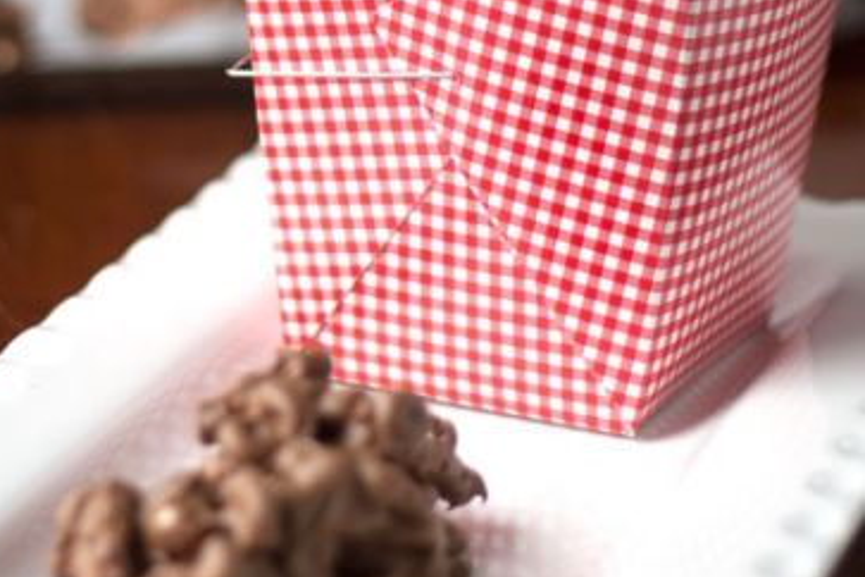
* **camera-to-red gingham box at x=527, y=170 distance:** 27 inches
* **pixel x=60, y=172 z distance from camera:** 34 inches
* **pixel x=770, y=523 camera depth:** 25 inches
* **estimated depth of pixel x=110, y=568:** 23 inches
